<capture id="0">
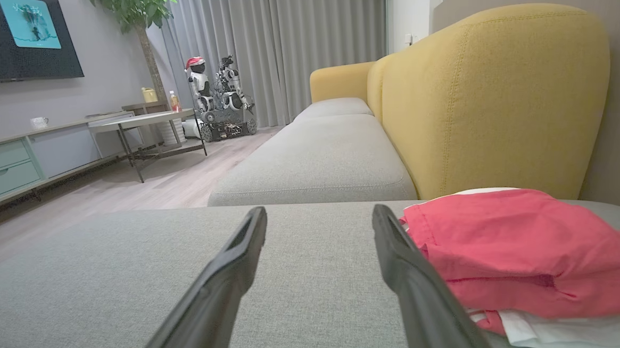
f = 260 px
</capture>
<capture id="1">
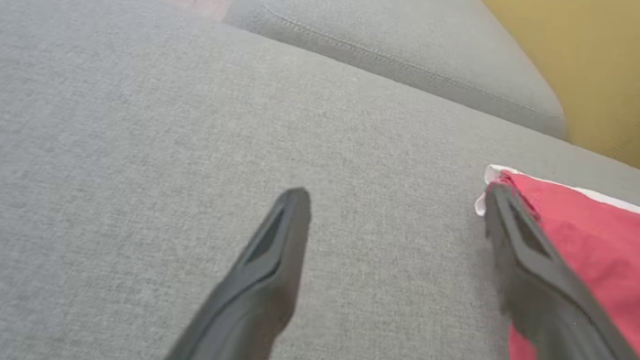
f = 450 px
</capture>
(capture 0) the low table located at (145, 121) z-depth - 2.0 metres
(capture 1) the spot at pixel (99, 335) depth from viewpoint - 0.2 metres
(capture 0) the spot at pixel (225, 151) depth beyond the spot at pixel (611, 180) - 2.3 metres
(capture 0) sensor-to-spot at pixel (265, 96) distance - 3.8 metres
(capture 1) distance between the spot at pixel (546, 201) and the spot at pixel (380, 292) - 0.1 metres
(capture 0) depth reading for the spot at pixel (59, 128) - 2.0 metres
